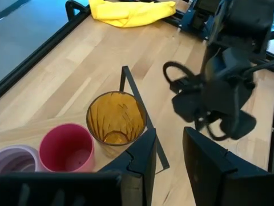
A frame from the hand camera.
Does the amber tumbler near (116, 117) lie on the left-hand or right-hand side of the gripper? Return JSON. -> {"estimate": "left"}
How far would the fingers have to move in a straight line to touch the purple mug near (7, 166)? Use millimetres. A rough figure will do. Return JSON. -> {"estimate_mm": 323}
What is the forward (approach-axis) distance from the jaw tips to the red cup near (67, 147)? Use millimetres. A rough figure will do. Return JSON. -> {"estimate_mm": 192}
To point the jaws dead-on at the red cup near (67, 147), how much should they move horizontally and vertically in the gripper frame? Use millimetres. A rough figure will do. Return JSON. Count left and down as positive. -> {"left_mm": 159, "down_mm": 132}
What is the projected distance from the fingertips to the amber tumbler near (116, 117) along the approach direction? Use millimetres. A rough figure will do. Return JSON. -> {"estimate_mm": 236}
